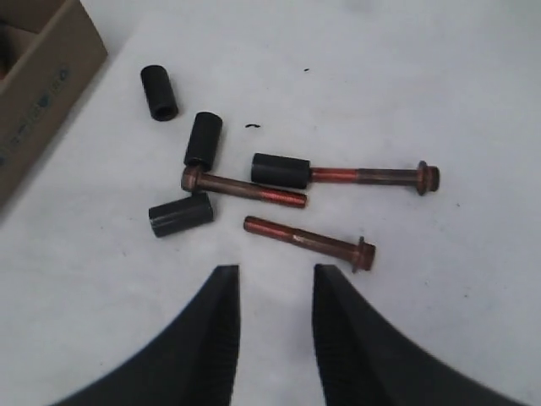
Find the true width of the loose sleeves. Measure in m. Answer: About 0.017 m.
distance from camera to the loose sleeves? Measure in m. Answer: About 0.230 m.
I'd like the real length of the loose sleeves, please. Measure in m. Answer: About 0.034 m.
